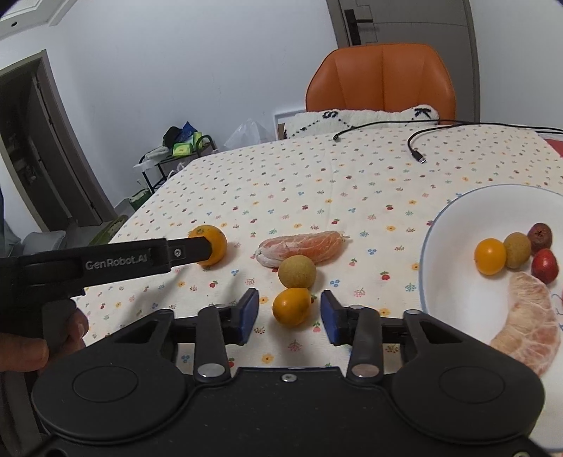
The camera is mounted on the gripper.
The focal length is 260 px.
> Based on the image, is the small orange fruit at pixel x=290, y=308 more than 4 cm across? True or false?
false
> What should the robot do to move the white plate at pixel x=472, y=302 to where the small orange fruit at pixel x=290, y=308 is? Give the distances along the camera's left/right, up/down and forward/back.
11.7 cm to the left; 0.3 cm down; 2.5 cm forward
